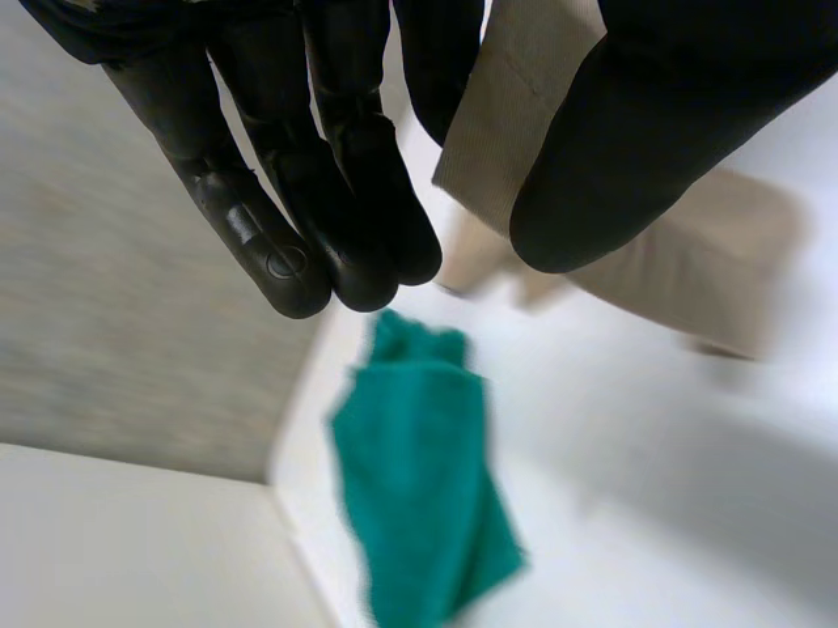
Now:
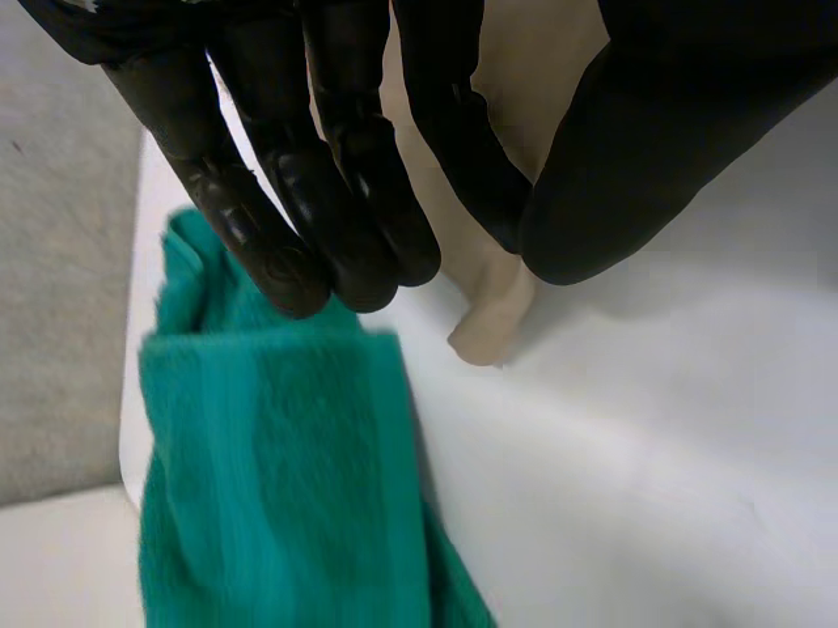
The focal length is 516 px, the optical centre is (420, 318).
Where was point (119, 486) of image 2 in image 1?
[267, 486]
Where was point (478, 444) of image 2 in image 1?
[514, 425]
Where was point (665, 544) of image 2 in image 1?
[579, 457]
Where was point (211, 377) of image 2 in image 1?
[397, 380]
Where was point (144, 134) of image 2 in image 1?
hidden
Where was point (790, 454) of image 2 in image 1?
[620, 417]
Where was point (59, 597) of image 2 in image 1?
[232, 531]
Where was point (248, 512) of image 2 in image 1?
[402, 442]
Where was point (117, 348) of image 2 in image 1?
[293, 389]
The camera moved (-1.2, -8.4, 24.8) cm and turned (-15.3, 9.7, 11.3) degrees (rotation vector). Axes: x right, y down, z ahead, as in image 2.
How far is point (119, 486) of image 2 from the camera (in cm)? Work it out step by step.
Same point in image 1: (267, 486)
Lens distortion: small
Corrected for the turn = (267, 486) rotated by (15.3, -9.7, -11.3) degrees = (202, 384)
Disparity in y = 384 - 486 = -102 px
Pixels from centre = 384 - 318 = 66 px
Depth = (focal length · move down - pixels from centre · move ahead) / disparity = (516 · (-8.4) - 66 · 24.8) / (-102) = (-4334.4 - 1636.8) / (-102) = -5971.2 / (-102) = 58.5 cm
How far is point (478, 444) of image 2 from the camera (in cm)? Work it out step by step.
Same point in image 1: (514, 425)
Lens distortion: small
Corrected for the turn = (514, 425) rotated by (15.3, -9.7, -11.3) degrees = (430, 274)
Disparity in y = 274 - 444 = -170 px
Pixels from centre = 274 - 318 = -44 px
Depth = (focal length · move down - pixels from centre · move ahead) / disparity = (516 · (-8.4) - (-44) · 24.8) / (-170) = (-4334.4 - (-1091.2)) / (-170) = -3243.2 / (-170) = 19.1 cm
